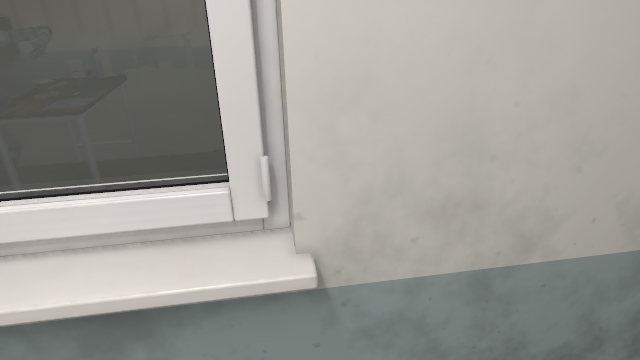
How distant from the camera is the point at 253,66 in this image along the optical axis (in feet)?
2.038

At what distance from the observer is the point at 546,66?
0.625 m

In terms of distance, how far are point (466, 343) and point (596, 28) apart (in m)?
0.629

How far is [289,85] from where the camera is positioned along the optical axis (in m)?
0.578

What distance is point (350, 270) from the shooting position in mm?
734

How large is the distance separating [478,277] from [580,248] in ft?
0.681

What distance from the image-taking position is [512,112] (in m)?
0.649

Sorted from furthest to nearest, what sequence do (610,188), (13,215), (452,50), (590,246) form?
(590,246)
(610,188)
(13,215)
(452,50)

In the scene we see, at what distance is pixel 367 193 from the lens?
2.204ft

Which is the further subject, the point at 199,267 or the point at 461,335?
the point at 461,335

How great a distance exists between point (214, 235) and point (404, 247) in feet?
1.137

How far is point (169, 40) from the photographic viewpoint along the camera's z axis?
2.142 m

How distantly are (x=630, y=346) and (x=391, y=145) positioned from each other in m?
0.810

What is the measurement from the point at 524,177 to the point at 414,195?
19.6cm

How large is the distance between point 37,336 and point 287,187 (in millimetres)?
489

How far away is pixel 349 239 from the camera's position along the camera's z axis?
2.313 ft

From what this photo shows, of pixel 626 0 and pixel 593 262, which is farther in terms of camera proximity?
pixel 593 262

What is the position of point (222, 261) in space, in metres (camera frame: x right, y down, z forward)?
(-0.163, 0.136, 0.689)

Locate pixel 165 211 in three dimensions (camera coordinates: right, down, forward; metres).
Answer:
(-0.263, 0.054, 0.700)

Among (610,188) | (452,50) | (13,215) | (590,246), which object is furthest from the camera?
(590,246)

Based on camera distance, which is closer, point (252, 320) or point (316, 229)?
point (316, 229)

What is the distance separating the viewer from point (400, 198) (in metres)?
0.686

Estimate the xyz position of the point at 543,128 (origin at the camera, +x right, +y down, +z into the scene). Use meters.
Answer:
(0.364, -0.084, 0.670)
